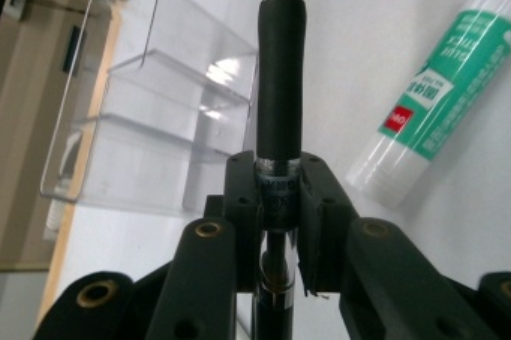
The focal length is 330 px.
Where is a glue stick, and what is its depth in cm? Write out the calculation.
Location: (505, 6)
Edges: (423, 68), (471, 104)
Span in pixels = sqrt((471 - 423)^2 + (104 - 68)^2) = 60 px
Actual span ≈ 2.3 cm
Distance from the camera = focal length * actual span / span in pixels = 330 * 2.3 / 60 = 12.6 cm
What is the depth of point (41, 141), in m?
1.328
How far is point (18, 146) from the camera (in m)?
1.268
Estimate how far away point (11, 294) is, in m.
1.177
